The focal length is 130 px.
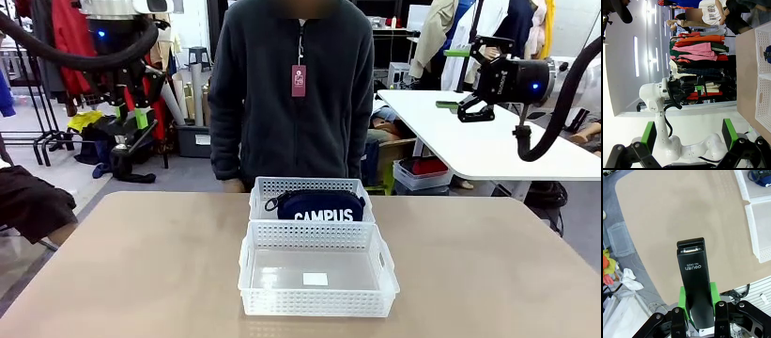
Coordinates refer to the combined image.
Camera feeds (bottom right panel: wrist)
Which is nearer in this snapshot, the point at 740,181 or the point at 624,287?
the point at 740,181

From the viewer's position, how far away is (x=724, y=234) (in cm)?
45.7

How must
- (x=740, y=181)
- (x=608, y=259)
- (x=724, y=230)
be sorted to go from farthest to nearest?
(x=608, y=259) > (x=724, y=230) > (x=740, y=181)

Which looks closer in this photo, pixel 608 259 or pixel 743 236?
pixel 743 236

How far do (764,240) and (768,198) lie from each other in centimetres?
18.0

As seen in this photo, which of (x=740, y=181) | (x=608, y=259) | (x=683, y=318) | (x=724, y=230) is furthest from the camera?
(x=608, y=259)

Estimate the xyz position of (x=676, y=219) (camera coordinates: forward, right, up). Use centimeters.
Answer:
(42.6, -3.7, 11.9)

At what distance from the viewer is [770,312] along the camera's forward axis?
2.486 ft

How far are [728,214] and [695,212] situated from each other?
0.119 meters

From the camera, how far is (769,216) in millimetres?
436

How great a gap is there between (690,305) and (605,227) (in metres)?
1.475

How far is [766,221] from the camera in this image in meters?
0.445

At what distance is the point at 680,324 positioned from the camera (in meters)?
0.087

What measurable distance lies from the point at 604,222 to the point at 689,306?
1.478 meters

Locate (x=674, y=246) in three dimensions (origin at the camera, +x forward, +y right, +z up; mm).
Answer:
(456, -46, 28)

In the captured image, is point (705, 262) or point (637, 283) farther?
point (637, 283)

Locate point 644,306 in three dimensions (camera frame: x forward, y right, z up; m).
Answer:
(1.732, -0.644, -0.794)

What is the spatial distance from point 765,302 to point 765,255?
459 millimetres

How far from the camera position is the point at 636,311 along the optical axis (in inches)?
63.03

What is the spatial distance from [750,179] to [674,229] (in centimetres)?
34.7

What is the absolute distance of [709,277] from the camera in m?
0.512

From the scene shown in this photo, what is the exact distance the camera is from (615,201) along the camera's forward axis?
3.689 ft

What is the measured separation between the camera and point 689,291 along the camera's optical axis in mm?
131
